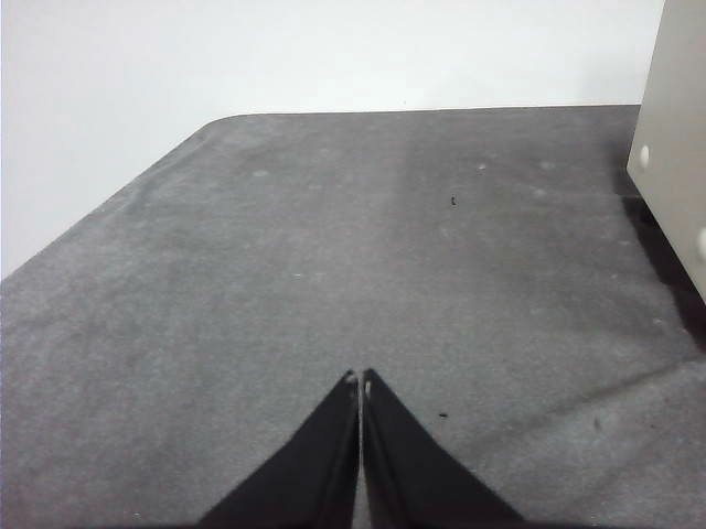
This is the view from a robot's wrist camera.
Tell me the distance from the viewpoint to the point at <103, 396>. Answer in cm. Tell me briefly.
The depth of the point at <103, 396> is 28.4 cm.
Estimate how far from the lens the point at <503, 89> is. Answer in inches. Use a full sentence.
The camera sees the point at <503, 89> at a depth of 26.0 in.
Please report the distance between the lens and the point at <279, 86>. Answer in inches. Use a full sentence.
In camera coordinates, the point at <279, 86> has a depth of 27.2 in.
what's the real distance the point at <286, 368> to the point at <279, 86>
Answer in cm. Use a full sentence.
The direct distance between the point at <286, 368> and the point at <279, 86> works out to 50.8 cm.
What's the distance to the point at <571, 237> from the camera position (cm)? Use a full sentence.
The estimated depth of the point at <571, 237> from the camera is 38.8 cm.
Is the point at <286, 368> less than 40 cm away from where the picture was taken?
yes
